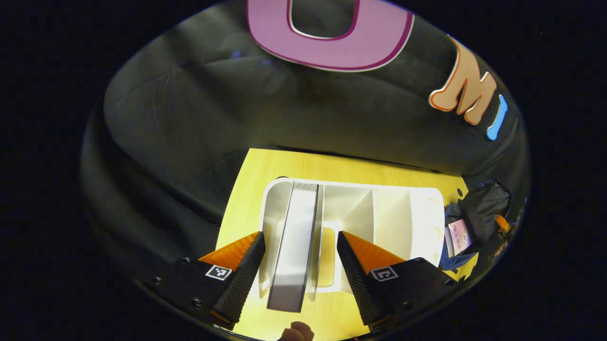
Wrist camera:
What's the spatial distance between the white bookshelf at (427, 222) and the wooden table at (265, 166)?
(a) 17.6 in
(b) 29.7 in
a
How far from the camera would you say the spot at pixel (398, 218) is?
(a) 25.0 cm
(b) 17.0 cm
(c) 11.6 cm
a
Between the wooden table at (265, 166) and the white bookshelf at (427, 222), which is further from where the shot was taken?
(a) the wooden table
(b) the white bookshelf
a
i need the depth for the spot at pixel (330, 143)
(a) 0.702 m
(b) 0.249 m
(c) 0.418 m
c
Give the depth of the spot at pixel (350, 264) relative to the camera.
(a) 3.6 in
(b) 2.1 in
a
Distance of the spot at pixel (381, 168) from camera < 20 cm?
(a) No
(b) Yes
a
